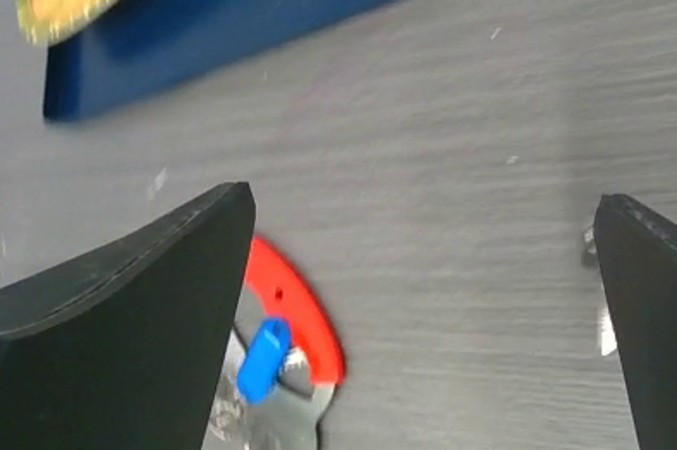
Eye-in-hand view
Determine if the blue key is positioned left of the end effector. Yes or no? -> yes
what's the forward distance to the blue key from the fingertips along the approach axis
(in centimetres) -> 6 cm
